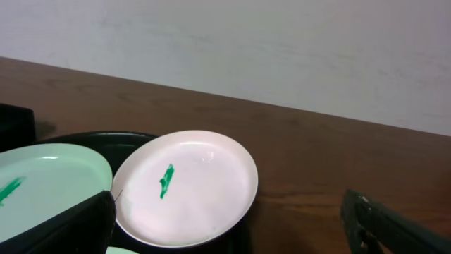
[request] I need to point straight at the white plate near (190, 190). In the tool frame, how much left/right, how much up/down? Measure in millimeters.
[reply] left 44; down 128
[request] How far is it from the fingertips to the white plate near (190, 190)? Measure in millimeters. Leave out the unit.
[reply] 212
